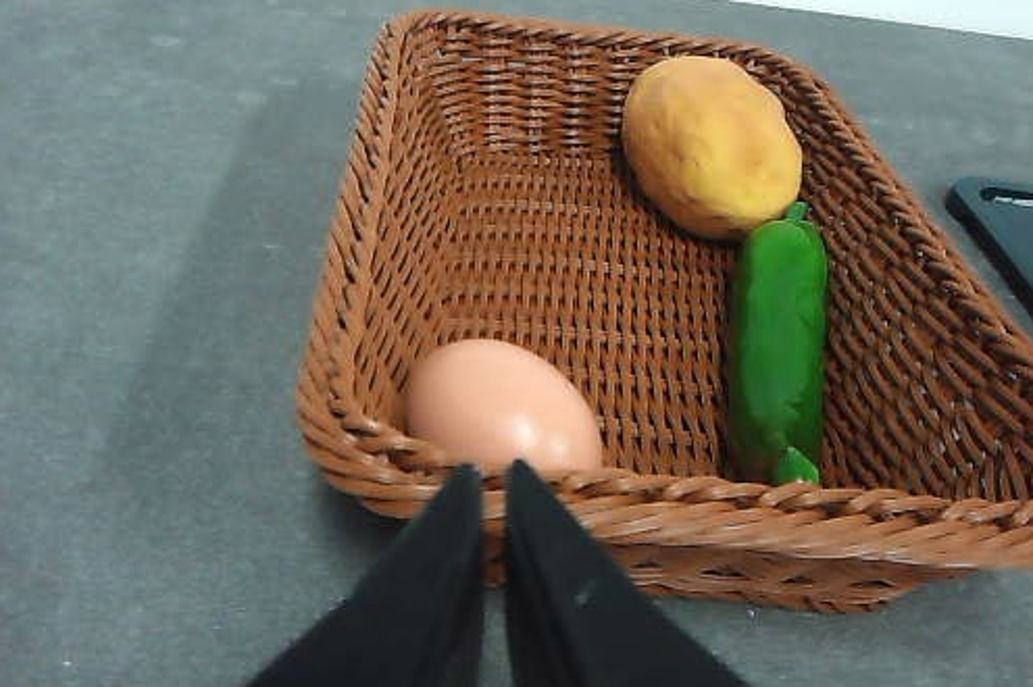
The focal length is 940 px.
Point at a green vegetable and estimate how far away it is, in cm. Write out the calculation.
Position in the image: (777, 365)
Edge pixels: (732, 341), (824, 344)
Apparent size = sqrt((824 - 732)^2 + (344 - 341)^2) = 92 px
Real size ≈ 2.8 cm
Distance from the camera = focal length * real size / apparent size = 940 * 2.8 / 92 = 28.6 cm
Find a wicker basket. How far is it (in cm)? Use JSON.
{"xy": [494, 219], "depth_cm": 38.5}
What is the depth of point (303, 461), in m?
0.276
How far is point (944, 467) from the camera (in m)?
0.257
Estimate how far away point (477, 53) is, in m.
0.422
